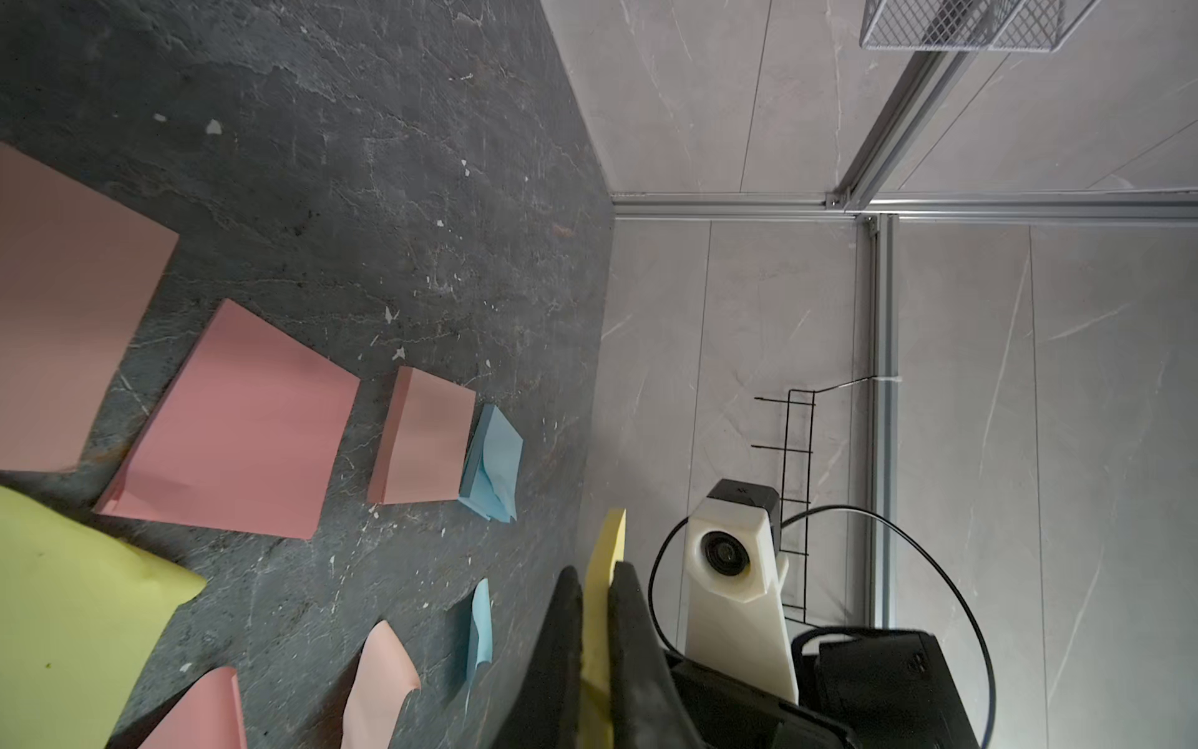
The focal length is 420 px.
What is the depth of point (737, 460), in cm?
72.4
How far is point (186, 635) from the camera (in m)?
0.158
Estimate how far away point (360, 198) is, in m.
0.220
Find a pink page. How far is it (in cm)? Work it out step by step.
Location: (231, 459)
Edges: (160, 404), (322, 502)
Size in the image = sqrt((322 - 160)**2 + (502 - 404)**2) = 189 px
True size ~ 7.3 cm
Distance from the camera = focal length * true size / size in the image = 420 * 7.3 / 189 = 16.2 cm
